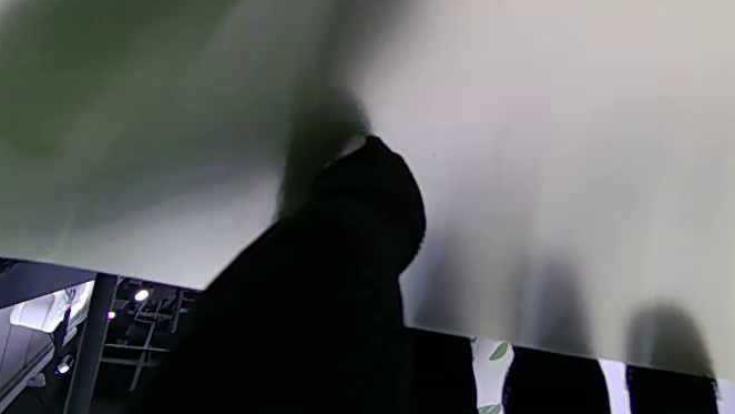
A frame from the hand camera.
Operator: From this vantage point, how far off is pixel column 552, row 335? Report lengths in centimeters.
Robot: 13.3 cm.
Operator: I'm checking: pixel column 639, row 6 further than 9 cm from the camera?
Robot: Yes.
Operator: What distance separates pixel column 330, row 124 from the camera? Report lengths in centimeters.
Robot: 13.0 cm.
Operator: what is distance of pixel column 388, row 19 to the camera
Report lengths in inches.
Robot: 4.9 in.
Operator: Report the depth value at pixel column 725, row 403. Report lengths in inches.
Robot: 22.5 in.
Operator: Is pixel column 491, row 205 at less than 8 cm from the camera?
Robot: No.
